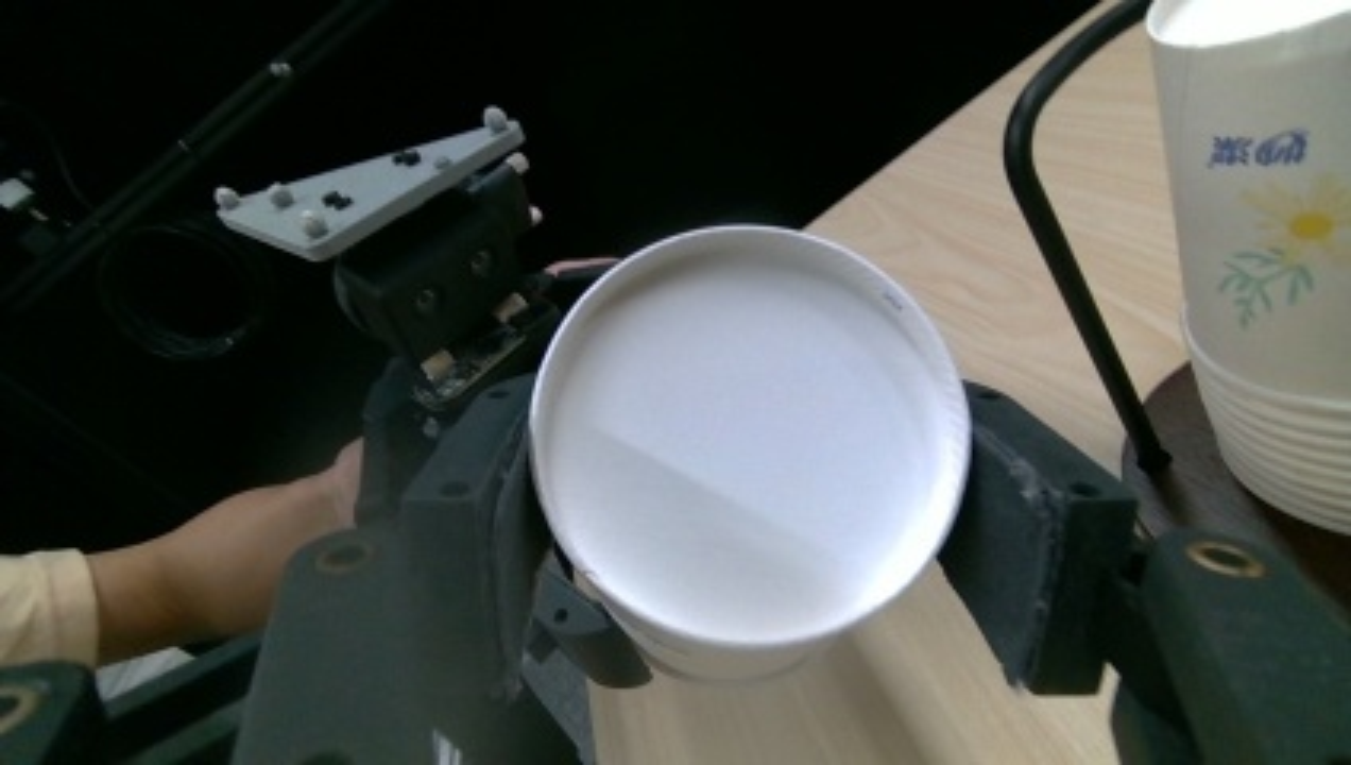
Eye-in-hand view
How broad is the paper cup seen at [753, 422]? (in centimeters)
5.2 cm
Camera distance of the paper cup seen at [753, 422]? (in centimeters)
8.5 cm
